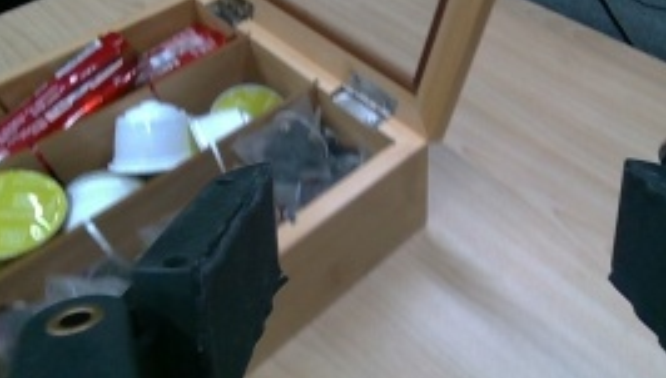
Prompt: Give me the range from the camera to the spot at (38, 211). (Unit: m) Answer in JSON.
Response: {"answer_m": 0.290}

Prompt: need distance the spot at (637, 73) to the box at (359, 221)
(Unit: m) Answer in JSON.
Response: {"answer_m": 0.276}

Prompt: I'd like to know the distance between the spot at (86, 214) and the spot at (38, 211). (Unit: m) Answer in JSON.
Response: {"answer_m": 0.021}

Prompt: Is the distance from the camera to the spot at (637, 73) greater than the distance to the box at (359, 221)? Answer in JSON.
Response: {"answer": true}

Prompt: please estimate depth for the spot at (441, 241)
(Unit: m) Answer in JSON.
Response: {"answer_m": 0.327}

